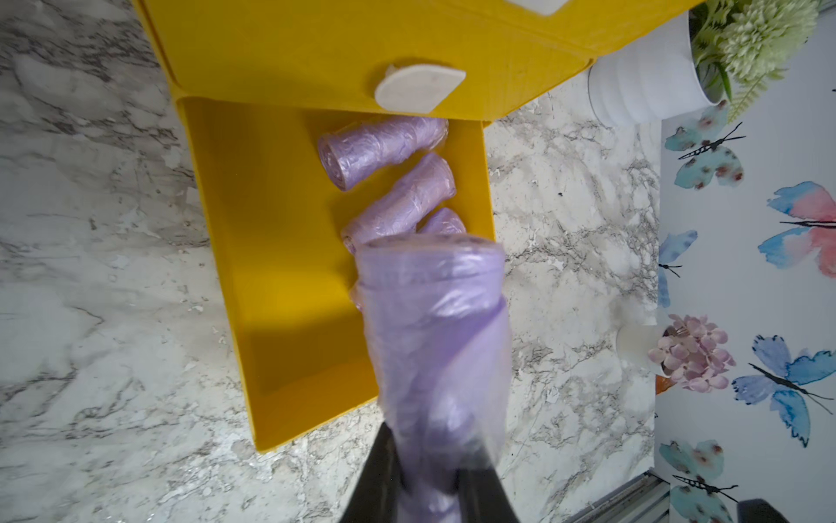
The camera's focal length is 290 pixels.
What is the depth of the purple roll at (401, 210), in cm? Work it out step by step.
Physical size ≈ 3.1 cm
Edge pixels: (387, 194), (415, 226)
Size in pixels = √((415 − 387)² + (226 − 194)²) = 43 px
Depth = focal length × physical size / size in pixels = 290 × 3.1 / 43 = 20.9 cm
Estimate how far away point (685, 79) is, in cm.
31.2
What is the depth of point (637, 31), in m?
0.128
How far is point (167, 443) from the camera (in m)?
0.178
